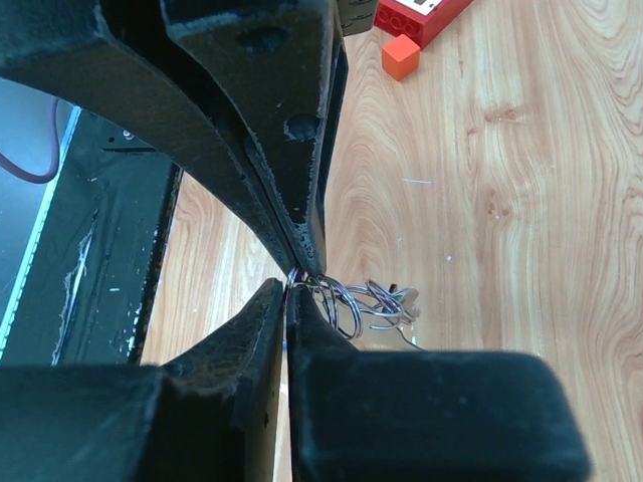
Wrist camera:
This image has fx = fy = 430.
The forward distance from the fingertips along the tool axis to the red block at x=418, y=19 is 314 millimeters.
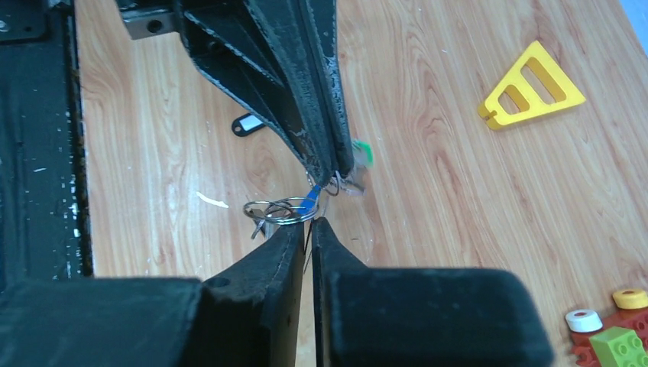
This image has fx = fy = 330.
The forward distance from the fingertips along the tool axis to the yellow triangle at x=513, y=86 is 254 millimeters.
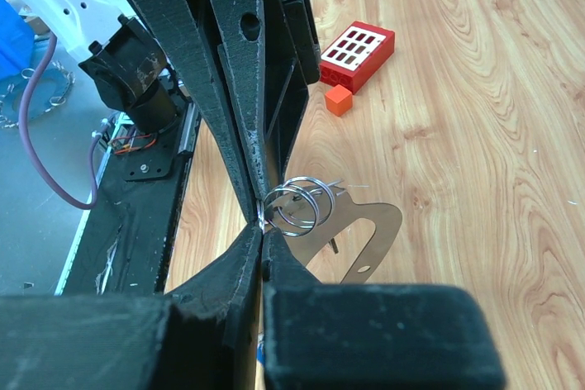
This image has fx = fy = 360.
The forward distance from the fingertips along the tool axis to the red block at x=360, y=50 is 354 millimeters.
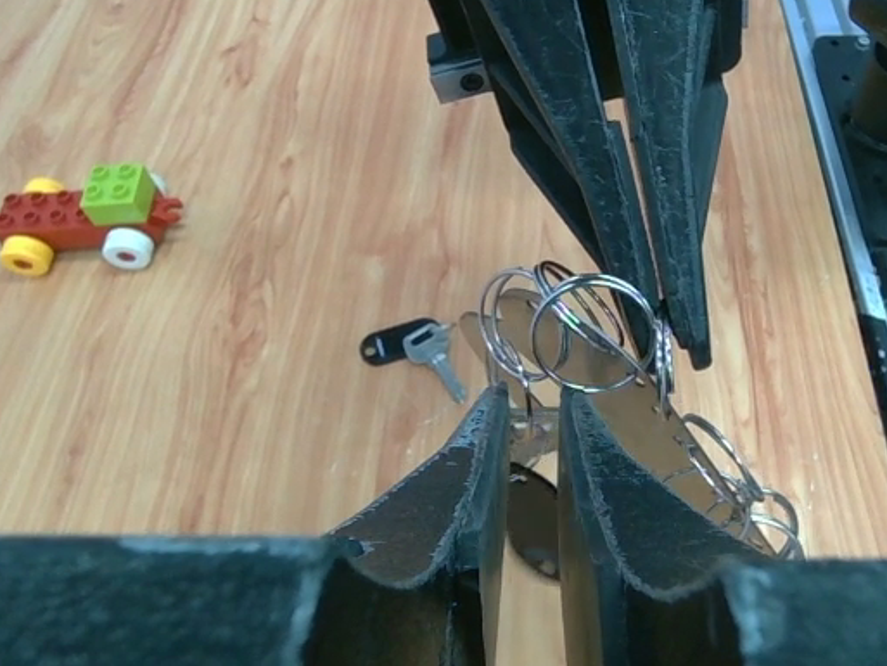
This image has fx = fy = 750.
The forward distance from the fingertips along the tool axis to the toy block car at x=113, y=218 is 249 millimeters.
